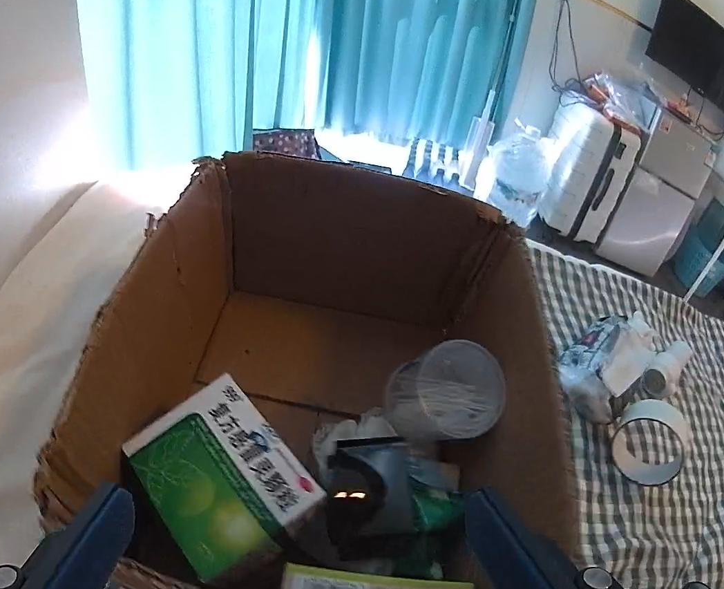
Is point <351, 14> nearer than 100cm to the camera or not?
no
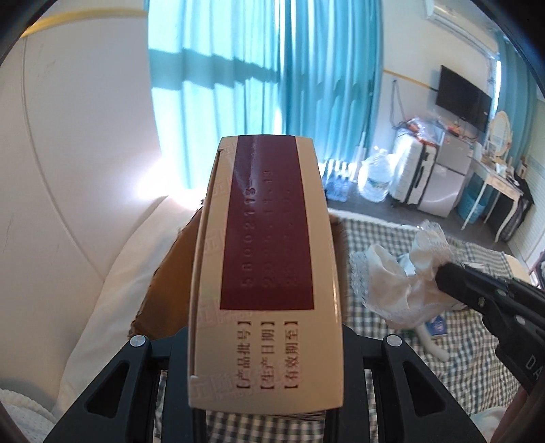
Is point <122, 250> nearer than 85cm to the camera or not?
yes
